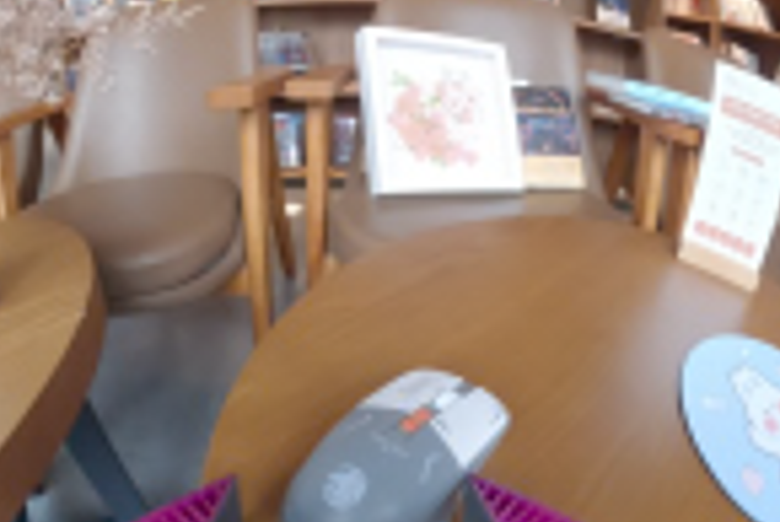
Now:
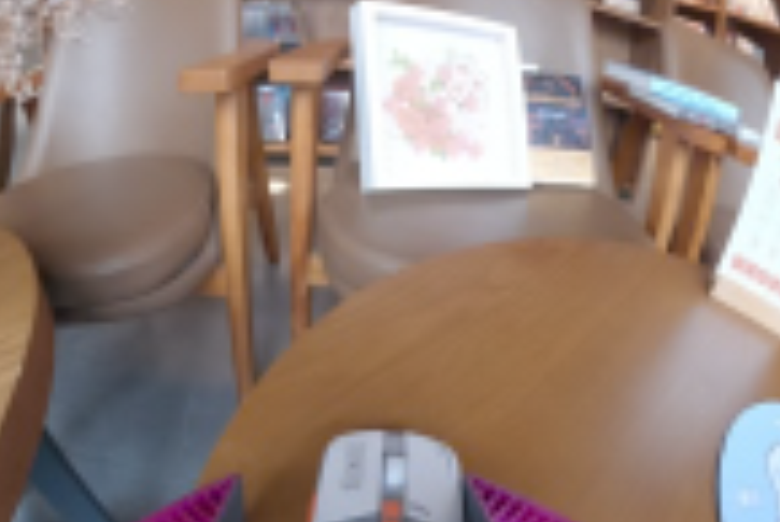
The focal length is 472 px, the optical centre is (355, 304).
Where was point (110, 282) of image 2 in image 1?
[144, 274]
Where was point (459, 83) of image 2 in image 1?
[455, 98]
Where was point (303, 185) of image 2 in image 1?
[318, 192]
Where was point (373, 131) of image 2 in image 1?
[379, 142]
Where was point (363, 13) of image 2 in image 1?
[366, 38]
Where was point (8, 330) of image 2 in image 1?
[68, 288]
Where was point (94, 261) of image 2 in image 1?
[129, 255]
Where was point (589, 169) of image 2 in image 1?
[578, 172]
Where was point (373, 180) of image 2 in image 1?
[380, 185]
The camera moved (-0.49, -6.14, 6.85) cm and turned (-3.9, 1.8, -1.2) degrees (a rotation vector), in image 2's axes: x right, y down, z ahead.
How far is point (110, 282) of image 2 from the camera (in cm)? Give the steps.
Match in image 1: (144, 274)
Lens distortion: too large to triangulate
Depth ≈ 53.3 cm
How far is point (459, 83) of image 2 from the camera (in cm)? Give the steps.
Match in image 1: (455, 98)
Lens distortion: too large to triangulate
Depth ≈ 66.4 cm
